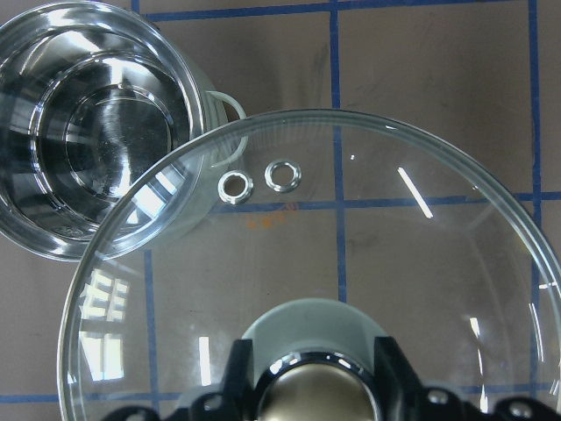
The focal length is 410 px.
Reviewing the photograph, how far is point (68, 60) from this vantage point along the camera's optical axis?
42.3 cm

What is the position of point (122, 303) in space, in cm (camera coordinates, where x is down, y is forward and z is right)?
(5.4, 22.8, -9.2)

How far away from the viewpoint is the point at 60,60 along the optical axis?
41.9 cm

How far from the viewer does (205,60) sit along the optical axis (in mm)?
493

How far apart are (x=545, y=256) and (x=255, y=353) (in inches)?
5.66

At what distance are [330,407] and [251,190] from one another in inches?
5.64

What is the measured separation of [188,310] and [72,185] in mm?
197

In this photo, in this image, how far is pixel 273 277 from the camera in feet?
1.443

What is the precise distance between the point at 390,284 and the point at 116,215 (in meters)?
0.339

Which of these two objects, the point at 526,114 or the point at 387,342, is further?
the point at 526,114

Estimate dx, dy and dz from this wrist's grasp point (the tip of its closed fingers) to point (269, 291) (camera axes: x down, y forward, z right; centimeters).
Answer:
(2.9, 27.1, -2.8)

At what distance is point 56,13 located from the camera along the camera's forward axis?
14.73 inches

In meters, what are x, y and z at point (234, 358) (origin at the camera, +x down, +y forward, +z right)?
(0.051, 0.138, -0.018)

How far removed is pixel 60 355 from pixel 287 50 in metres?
0.408

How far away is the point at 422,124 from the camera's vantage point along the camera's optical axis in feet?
1.604

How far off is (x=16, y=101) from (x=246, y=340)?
40.0 cm

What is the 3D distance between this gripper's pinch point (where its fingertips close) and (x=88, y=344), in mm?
123

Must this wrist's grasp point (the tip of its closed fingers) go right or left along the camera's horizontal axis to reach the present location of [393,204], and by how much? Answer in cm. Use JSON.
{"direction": "right", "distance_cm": 10.5}

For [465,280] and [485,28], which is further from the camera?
[485,28]

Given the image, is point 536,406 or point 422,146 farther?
point 422,146

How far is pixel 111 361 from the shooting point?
0.714ft

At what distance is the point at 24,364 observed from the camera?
0.526 metres

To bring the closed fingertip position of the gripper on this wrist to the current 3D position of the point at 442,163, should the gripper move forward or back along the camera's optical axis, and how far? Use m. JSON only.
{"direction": "forward", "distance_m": 0.043}

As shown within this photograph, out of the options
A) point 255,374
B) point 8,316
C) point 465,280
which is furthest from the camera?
point 8,316

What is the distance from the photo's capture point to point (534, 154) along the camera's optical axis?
0.485m

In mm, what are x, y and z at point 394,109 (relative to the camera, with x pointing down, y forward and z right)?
(-119, 489, 132)

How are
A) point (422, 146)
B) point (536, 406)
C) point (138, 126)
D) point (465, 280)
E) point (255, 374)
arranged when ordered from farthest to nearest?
point (138, 126) → point (465, 280) → point (422, 146) → point (255, 374) → point (536, 406)
